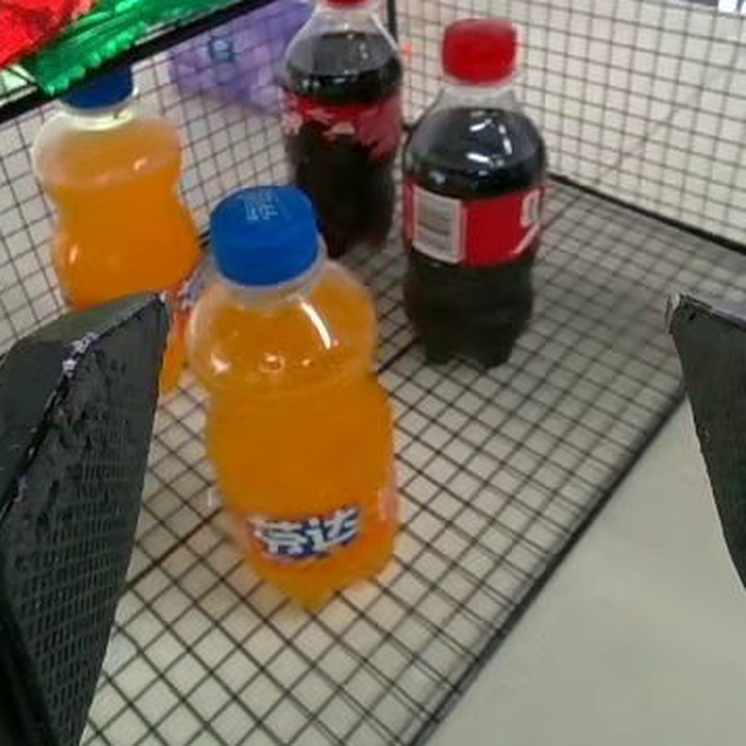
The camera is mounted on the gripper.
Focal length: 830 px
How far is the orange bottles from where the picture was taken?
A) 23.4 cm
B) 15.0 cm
A
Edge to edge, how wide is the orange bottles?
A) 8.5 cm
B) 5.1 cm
B
